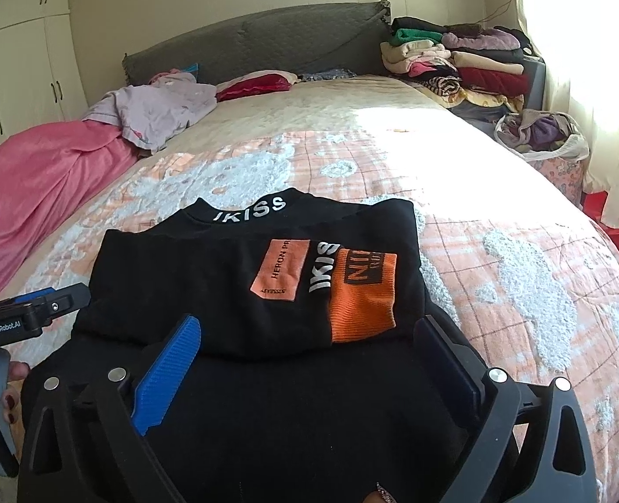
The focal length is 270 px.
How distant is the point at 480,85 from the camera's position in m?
1.101

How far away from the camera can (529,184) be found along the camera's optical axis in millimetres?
336

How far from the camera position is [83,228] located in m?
0.408

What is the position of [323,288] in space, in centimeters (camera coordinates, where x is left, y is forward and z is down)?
(-1.2, 21.7, 3.0)

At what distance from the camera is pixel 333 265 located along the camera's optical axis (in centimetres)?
23.1

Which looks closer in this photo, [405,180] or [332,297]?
[332,297]

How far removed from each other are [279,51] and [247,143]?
1491 mm

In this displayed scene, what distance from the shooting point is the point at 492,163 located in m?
0.399

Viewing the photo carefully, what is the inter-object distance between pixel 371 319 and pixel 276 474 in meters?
0.124

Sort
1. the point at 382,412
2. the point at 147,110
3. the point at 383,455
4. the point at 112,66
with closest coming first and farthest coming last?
1. the point at 383,455
2. the point at 382,412
3. the point at 147,110
4. the point at 112,66

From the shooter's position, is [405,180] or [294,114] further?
[294,114]

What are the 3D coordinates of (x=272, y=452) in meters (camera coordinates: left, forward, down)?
(0.021, 0.125, 0.119)

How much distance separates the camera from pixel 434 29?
1.091 metres

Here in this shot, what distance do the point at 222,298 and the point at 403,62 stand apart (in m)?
1.653

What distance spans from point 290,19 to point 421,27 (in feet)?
3.006

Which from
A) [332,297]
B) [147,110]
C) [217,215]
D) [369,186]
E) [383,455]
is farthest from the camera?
[147,110]

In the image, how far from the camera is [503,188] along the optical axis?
333mm

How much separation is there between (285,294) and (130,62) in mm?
2509

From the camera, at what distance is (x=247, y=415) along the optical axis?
0.481 ft

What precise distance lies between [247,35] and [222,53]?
9.06 inches

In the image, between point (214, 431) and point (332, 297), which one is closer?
point (214, 431)

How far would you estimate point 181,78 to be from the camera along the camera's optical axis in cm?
130.3

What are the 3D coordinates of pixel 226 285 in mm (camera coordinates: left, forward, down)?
(74, 232, 30)
